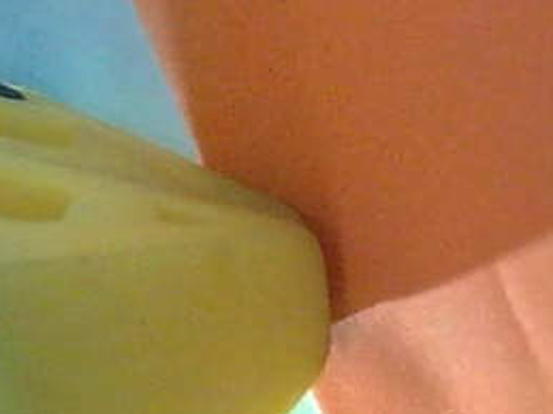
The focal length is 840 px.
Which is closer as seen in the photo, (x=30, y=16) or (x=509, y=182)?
(x=509, y=182)

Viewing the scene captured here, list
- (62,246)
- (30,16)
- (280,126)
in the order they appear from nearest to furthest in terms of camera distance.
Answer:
(62,246) → (280,126) → (30,16)

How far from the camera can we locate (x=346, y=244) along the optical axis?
0.082m

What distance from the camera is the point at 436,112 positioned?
2.84 inches

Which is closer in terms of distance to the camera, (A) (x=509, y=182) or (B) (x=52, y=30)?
(A) (x=509, y=182)

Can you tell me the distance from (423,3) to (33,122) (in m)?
0.039

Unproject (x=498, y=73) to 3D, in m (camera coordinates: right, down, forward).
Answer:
(0.018, -0.011, 0.068)

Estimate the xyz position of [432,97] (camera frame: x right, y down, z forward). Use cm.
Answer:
(1.3, -0.9, 7.2)

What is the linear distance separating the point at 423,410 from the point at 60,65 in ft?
0.188

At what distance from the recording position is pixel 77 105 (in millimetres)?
104

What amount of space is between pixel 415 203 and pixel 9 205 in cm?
3.4

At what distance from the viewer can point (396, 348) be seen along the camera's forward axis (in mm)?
82

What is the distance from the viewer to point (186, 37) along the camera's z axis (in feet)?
0.291

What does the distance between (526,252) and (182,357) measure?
0.030 meters

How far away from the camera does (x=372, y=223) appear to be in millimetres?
79

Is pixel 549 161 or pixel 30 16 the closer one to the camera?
pixel 549 161

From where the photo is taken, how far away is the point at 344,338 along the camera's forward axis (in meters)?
0.086

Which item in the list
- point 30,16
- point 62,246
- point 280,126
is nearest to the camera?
point 62,246

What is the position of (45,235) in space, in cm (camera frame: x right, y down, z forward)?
(-1.5, 0.2, 6.0)

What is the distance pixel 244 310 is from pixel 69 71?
0.045 m

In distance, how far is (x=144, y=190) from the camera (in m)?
0.074

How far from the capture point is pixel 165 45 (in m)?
0.091
